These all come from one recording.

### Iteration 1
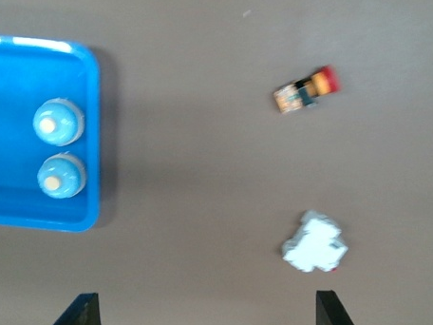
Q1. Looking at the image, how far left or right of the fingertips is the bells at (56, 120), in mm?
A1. About 218 mm left, I think.

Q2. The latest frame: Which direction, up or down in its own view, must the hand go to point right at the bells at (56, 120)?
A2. Needs to go up.


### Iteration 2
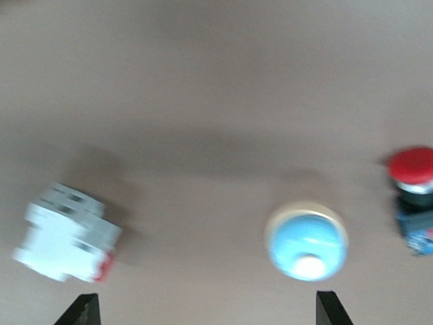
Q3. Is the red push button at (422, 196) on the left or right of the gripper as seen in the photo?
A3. Right.

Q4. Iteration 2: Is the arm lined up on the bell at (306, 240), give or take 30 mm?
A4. nope

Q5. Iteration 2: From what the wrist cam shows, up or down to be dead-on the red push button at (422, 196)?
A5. Head up to aim at the red push button at (422, 196).

